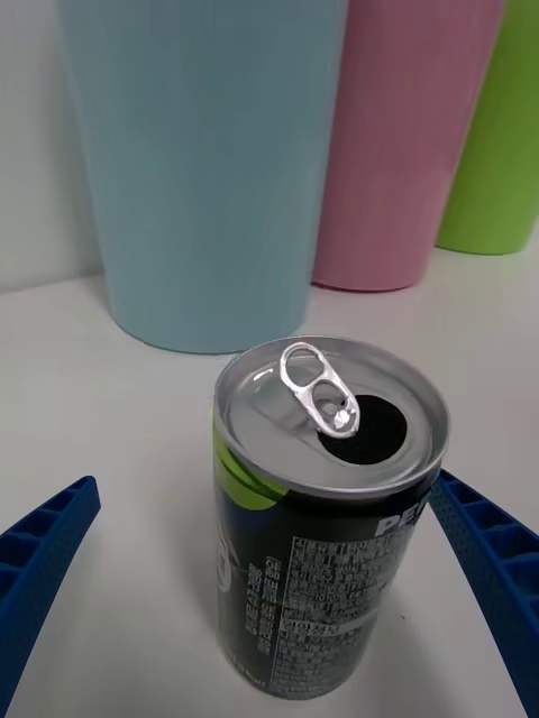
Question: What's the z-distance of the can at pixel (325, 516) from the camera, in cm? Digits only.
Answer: 8.3

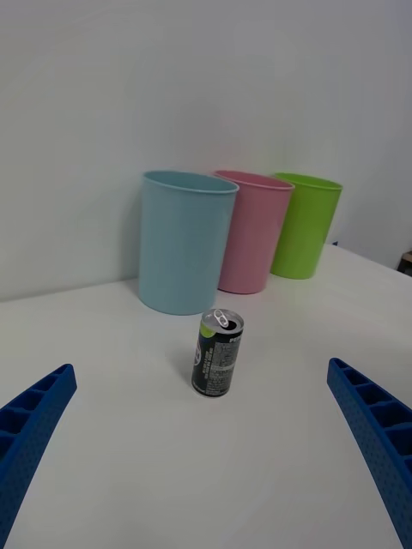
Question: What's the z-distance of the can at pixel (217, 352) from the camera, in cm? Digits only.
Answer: 40.0

